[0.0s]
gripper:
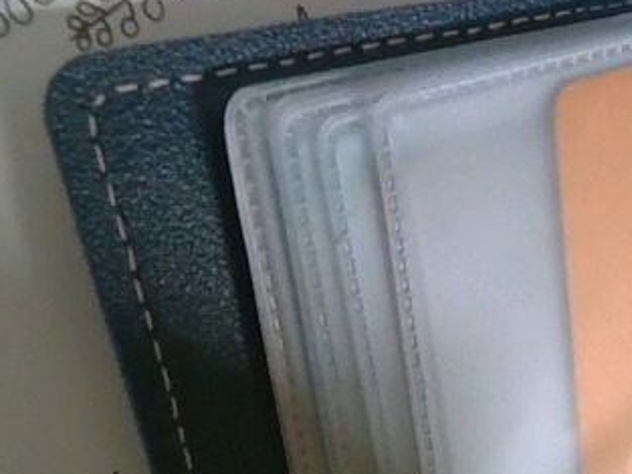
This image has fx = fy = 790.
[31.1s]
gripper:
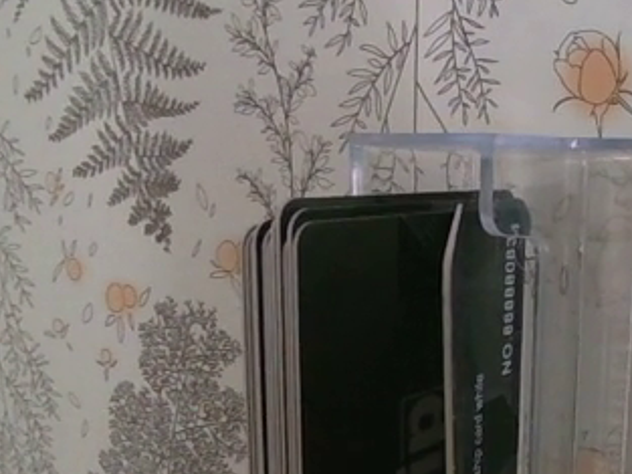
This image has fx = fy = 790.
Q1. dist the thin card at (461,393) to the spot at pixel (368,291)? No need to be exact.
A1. 2 cm

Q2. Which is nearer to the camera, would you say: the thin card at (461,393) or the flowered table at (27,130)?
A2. the thin card

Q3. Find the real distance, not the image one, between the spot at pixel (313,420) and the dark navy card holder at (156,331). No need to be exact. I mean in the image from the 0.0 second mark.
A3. 2 cm

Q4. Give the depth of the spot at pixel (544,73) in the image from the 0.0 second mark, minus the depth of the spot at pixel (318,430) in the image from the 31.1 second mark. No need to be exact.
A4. -3 cm

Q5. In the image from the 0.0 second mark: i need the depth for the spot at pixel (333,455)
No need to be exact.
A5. 8 cm

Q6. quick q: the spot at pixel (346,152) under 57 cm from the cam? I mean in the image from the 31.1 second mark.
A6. yes

